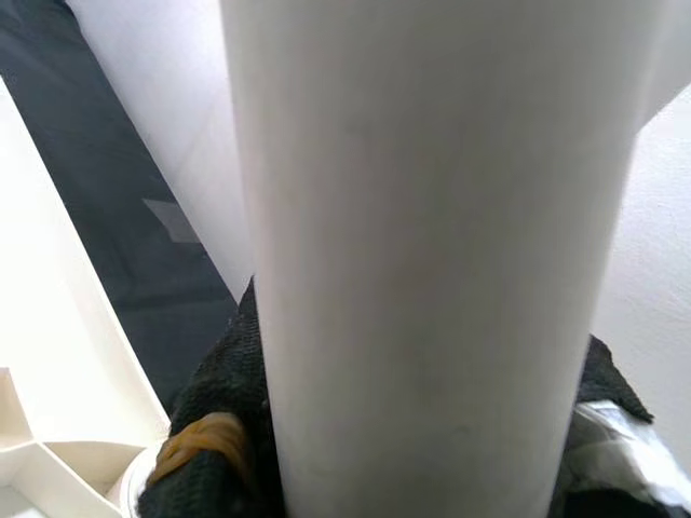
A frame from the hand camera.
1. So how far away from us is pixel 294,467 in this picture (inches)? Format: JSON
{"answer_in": 2.4}
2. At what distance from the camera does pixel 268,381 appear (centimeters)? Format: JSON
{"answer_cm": 6.0}
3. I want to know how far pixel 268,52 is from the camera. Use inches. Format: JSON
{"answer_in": 1.9}
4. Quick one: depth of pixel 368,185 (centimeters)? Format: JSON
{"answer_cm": 4.6}
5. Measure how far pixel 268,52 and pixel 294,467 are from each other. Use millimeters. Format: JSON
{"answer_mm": 53}
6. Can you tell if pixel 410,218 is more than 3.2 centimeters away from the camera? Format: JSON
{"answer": true}
